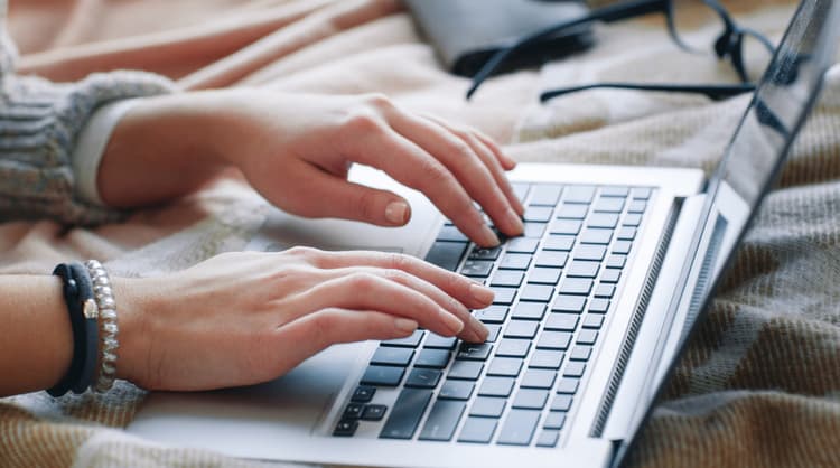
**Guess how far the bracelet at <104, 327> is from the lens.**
It's 886 mm away.

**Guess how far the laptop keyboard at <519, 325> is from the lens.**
It's 908 mm away.

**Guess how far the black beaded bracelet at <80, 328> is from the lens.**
It's 883 mm away.

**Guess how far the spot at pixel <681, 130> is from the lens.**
It's 1138 mm away.

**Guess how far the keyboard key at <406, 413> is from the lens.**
It's 842 mm away.

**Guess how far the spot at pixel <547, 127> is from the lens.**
It's 1183 mm away.

